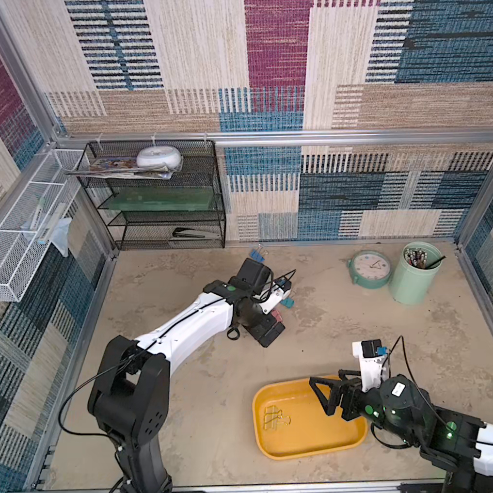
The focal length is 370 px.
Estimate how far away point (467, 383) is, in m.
0.920
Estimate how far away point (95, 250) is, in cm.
118.9
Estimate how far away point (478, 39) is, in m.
0.802
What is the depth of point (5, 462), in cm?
77.5
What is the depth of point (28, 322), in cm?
85.1
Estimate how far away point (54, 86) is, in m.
0.856
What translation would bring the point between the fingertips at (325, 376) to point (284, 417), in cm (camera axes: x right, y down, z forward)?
-8.0, 12.4, 10.8
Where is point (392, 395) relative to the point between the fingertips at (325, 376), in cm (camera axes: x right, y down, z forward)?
8.0, -2.0, -18.4
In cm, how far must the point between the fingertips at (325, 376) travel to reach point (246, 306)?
23.1
